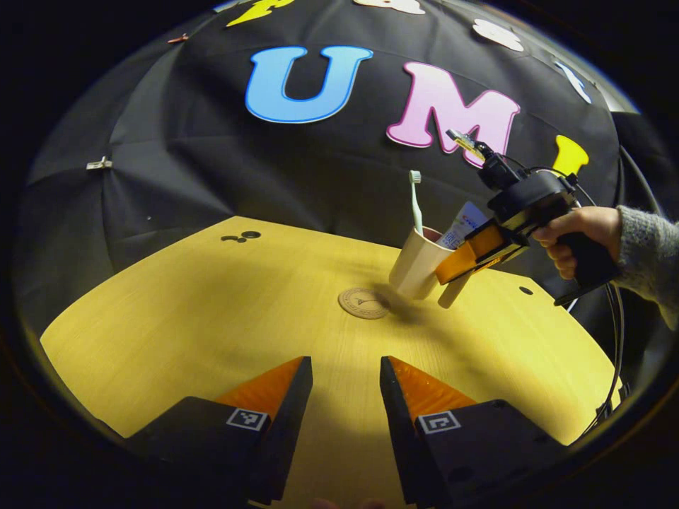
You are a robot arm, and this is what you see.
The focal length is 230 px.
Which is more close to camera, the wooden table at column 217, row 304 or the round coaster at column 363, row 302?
Going with the wooden table.
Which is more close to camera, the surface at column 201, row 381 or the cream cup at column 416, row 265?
Going with the surface at column 201, row 381.
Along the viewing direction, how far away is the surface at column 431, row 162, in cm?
Roughly 50.1 centimetres from the viewpoint.
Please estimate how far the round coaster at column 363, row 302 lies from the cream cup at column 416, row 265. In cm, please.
approx 12.4 centimetres
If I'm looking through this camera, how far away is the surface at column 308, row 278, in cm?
42.8 centimetres or so.
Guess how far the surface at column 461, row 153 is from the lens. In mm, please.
Maybe 471 millimetres.
